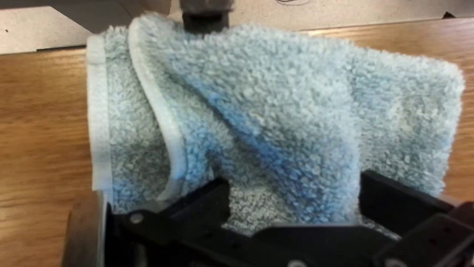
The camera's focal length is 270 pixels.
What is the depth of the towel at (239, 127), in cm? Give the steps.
Real span ≈ 17.0 cm
Edges: (88, 103), (447, 161)
Span in pixels = √((447 - 88)² + (161 - 103)²) = 364 px
Distance from the camera = focal length × real span / span in pixels = 270 × 17.0 / 364 = 12.6 cm
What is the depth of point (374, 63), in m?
0.128
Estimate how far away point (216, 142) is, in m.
0.127
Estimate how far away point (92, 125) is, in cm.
12.2
